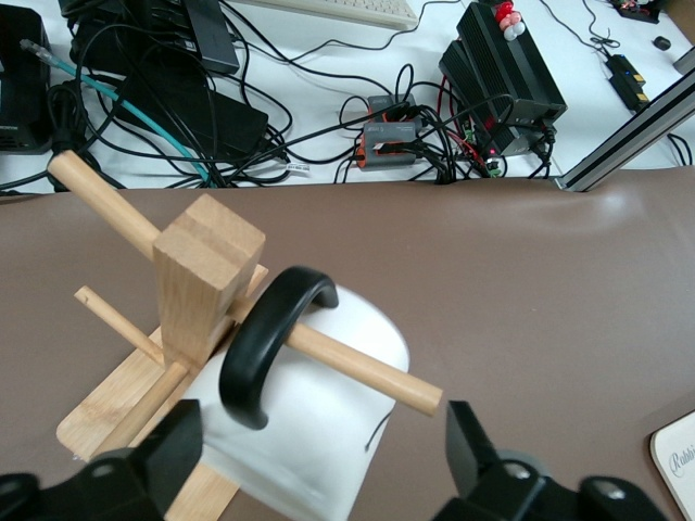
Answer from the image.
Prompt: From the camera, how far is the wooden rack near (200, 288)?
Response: 13.0 centimetres

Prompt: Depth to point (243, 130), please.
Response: 56.9 centimetres

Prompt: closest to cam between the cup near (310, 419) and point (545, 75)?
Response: the cup near (310, 419)

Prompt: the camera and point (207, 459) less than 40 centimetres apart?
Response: yep

